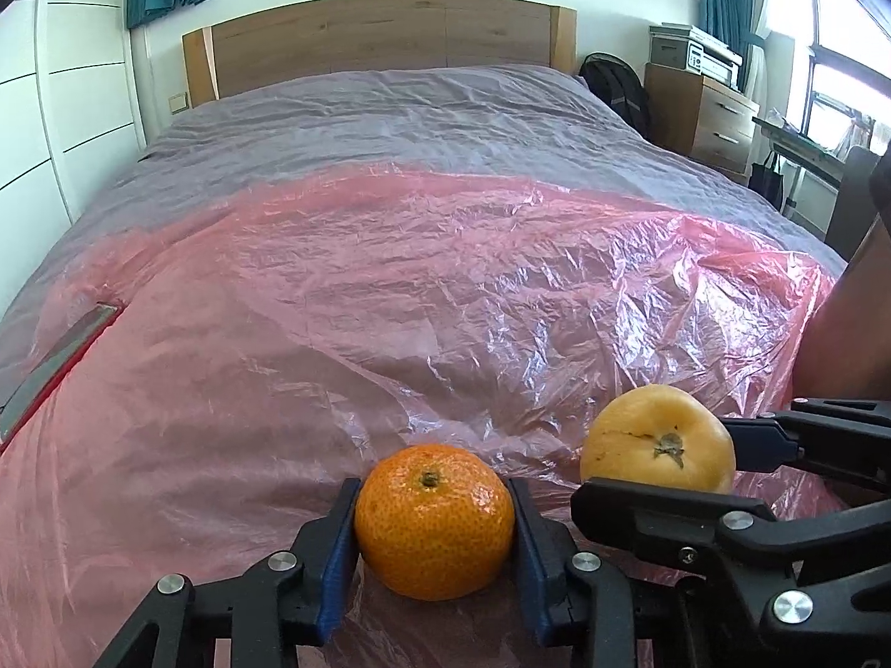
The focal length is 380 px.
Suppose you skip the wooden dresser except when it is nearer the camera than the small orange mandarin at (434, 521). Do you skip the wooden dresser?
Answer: yes
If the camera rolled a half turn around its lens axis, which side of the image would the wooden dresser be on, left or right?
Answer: left
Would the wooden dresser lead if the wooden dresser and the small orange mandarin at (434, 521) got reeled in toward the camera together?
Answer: no
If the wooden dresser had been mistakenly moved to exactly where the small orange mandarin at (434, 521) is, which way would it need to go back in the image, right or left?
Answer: right
